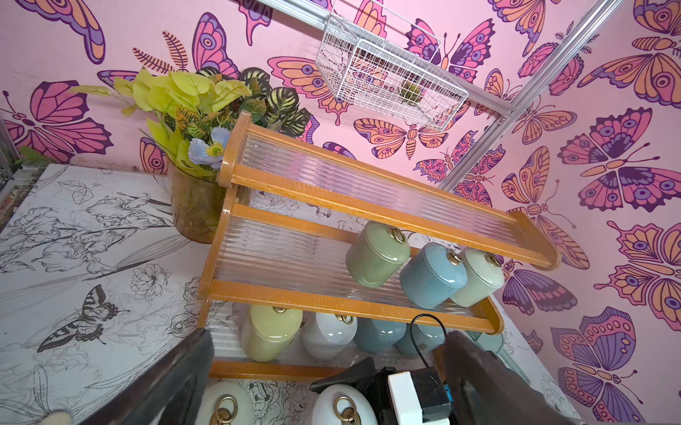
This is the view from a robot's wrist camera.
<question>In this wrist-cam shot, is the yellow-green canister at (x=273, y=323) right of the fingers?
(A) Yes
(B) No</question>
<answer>(B) No</answer>
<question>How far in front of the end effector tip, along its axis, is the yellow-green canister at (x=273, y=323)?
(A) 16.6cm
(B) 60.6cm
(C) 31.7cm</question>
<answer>(A) 16.6cm</answer>
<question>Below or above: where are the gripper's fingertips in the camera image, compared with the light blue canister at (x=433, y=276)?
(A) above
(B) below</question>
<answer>(B) below</answer>
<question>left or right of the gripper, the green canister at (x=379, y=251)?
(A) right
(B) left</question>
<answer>(A) right</answer>
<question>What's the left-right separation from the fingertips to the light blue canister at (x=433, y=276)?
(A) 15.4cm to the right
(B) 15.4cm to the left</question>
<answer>(A) 15.4cm to the right</answer>
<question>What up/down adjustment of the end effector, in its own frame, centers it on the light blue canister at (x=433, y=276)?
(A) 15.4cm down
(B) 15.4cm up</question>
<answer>(A) 15.4cm down</answer>
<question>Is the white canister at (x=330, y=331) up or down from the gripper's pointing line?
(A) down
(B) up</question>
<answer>(A) down</answer>
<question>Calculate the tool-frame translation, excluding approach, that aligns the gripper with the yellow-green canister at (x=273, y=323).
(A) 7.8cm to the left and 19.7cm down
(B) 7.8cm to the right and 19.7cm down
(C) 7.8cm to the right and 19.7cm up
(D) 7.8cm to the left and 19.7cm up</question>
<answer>(A) 7.8cm to the left and 19.7cm down</answer>
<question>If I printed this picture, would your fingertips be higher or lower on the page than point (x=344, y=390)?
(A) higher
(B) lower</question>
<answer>(A) higher</answer>
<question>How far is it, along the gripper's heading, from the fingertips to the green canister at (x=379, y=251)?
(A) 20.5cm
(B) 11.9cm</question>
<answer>(A) 20.5cm</answer>
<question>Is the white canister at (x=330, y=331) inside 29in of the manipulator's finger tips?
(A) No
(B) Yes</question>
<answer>(B) Yes</answer>
